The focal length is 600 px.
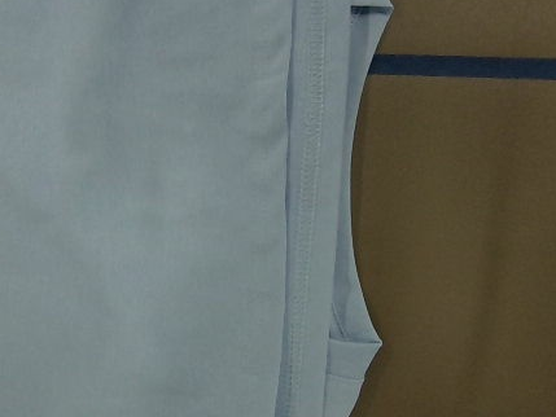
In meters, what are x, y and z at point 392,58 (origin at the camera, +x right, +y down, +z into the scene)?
(0.055, -0.072, 0.288)

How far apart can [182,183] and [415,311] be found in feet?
0.425

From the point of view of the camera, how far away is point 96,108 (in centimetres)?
30.6

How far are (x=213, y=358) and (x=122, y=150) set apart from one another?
0.373ft

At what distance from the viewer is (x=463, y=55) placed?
282mm

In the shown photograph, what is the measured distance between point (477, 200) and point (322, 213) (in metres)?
0.073

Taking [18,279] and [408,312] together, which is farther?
[18,279]

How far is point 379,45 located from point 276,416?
186mm

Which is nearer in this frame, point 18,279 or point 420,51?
point 420,51

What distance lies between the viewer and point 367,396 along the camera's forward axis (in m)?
0.292

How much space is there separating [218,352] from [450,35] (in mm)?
190

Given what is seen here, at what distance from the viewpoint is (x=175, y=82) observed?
0.983 feet

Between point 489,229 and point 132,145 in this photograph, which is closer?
point 489,229

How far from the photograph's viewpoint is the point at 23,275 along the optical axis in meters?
0.313

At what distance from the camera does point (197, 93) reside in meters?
0.298

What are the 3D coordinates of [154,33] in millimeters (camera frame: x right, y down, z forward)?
(-63, -89, 301)

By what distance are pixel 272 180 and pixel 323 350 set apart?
85 mm

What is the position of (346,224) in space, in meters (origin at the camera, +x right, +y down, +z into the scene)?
(0.033, 0.008, 0.292)

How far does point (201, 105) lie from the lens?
11.73 inches

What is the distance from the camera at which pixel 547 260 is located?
0.278m

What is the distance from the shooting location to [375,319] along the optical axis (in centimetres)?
29.1
